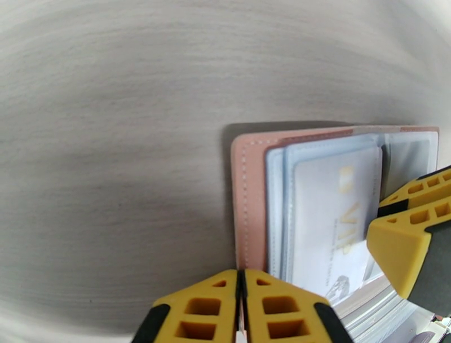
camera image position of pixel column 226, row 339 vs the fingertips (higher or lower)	lower
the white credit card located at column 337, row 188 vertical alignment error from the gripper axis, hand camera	up: 1.3 inches
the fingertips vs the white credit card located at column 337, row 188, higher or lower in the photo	lower
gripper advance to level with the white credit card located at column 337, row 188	0.7 inches
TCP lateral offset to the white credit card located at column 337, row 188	right: 1.6 inches
